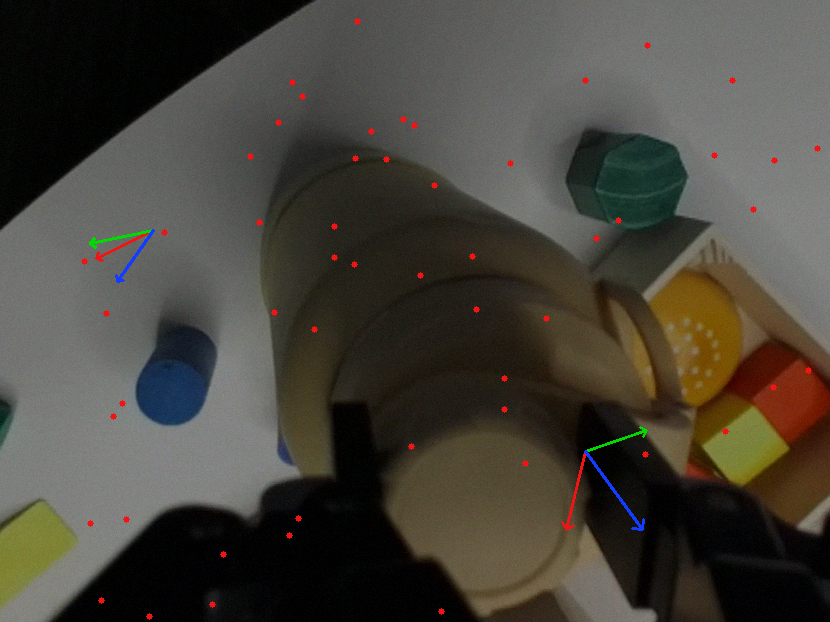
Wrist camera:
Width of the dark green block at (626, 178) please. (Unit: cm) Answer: Somewhere near 5.0 centimetres.
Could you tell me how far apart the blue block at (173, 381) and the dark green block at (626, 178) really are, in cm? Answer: Straight line: 20.8 centimetres.
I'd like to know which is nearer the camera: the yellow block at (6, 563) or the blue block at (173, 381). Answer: I'd say the blue block.
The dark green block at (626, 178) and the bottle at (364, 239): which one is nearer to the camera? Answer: That's the bottle.
